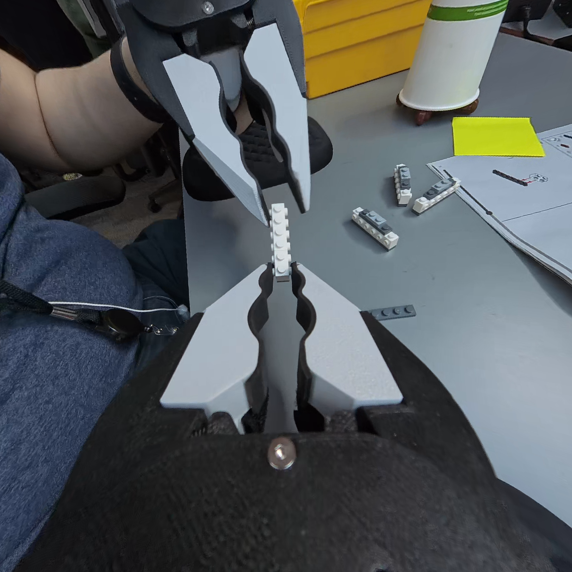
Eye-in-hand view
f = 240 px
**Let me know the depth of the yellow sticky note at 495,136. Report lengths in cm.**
26.5 cm

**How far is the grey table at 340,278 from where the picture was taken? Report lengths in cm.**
19.7 cm

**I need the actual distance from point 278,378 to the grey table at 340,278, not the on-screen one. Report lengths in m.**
0.092 m

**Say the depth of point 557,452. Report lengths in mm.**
122 mm

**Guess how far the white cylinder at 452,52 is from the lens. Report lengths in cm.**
24.4 cm

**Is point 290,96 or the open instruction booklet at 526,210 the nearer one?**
Point 290,96

